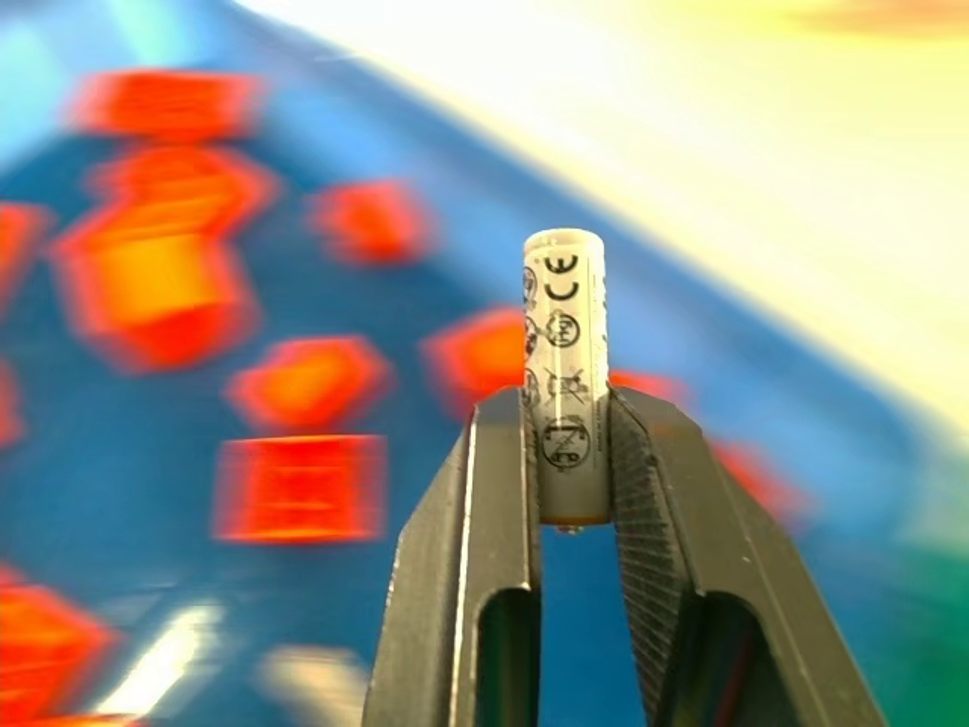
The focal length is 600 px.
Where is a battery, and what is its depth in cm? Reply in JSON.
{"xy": [563, 380], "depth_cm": 9.2}
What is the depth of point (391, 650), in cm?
5.6
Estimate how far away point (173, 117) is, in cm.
25.5
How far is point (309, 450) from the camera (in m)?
0.183
